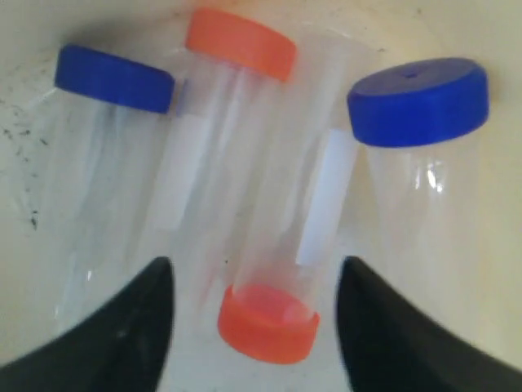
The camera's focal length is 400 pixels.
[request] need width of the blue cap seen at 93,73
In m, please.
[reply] 0.012 meters
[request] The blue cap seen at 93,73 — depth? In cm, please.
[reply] 11.2 centimeters
